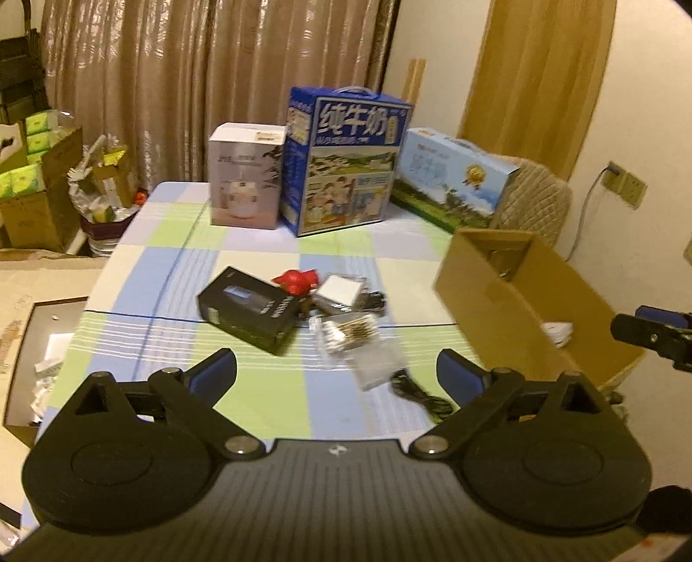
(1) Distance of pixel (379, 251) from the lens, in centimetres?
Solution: 63.4
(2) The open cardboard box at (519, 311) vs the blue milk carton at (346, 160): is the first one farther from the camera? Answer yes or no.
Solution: no
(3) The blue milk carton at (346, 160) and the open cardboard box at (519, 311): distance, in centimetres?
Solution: 39.1
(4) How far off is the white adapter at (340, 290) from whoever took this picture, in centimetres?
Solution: 47.3
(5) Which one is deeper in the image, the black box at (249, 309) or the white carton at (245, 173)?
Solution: white carton
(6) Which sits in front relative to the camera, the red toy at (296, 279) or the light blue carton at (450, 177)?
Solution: red toy
